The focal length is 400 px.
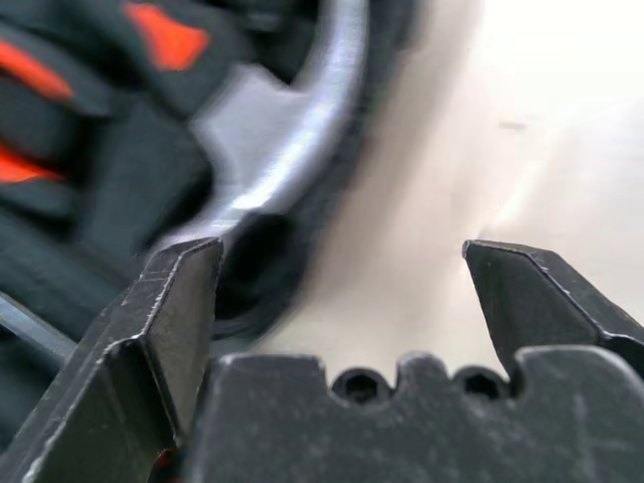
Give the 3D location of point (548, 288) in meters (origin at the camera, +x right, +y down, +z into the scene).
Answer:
(0.041, 0.009, 0.071)

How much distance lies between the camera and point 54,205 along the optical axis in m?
0.122

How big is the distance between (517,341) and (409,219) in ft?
0.156

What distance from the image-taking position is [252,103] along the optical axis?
0.108m

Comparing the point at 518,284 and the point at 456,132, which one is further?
the point at 456,132

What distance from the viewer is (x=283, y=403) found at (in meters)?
0.048

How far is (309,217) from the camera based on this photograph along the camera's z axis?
11.2cm

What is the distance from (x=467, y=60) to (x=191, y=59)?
0.259 ft

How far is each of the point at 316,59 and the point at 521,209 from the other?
69mm

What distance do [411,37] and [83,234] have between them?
115mm

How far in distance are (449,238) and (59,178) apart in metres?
0.120

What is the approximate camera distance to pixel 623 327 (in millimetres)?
60

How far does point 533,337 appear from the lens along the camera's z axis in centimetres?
7.6

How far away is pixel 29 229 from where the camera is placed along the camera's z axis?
12.1cm

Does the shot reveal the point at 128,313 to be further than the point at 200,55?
No

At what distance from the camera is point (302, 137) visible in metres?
0.103

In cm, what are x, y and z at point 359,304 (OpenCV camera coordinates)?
(1.3, 2.0, 12.3)

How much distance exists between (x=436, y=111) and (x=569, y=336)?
7.5cm

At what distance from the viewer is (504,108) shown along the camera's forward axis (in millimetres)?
114

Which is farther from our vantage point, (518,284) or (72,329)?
(72,329)

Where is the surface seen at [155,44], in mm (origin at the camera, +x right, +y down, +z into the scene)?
(-45, -53, 109)
